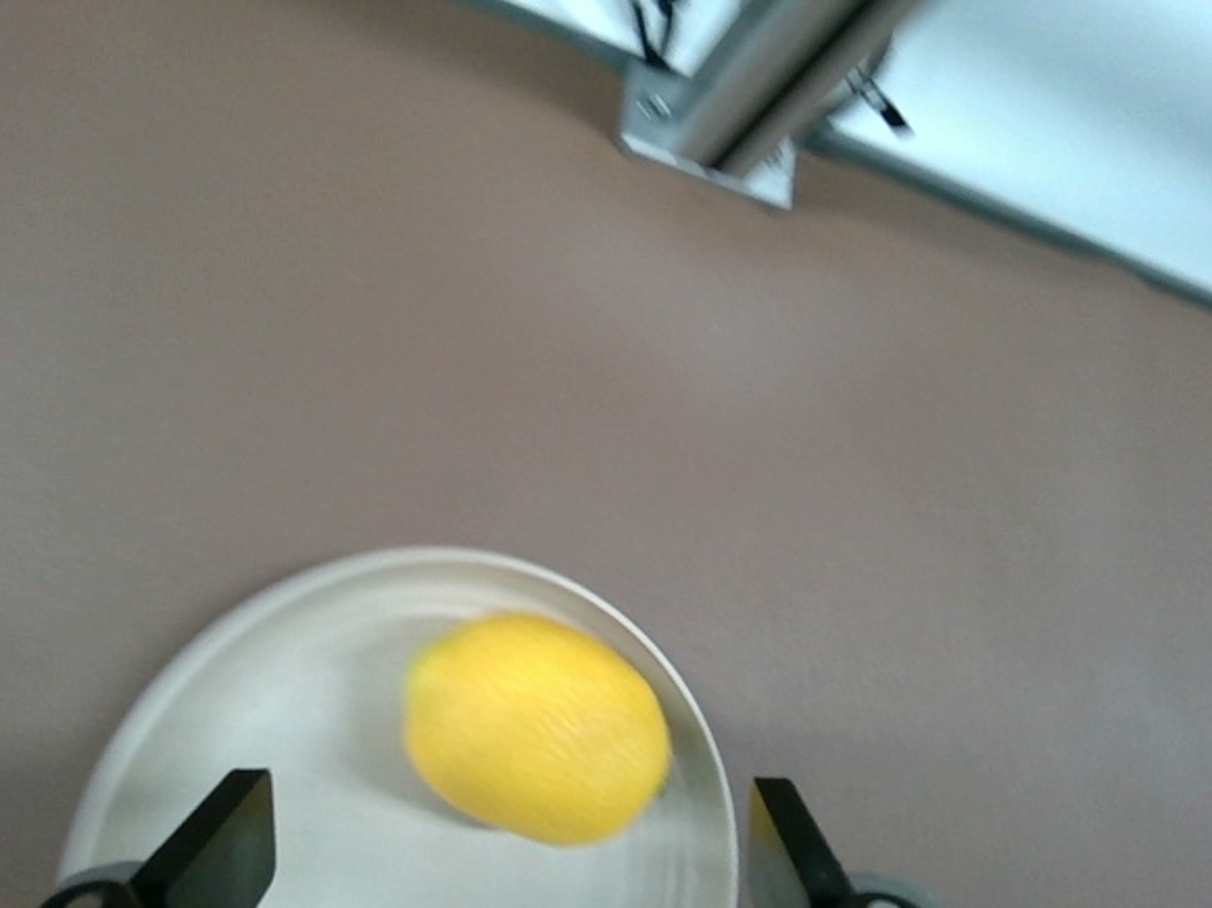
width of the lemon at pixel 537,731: 8 cm
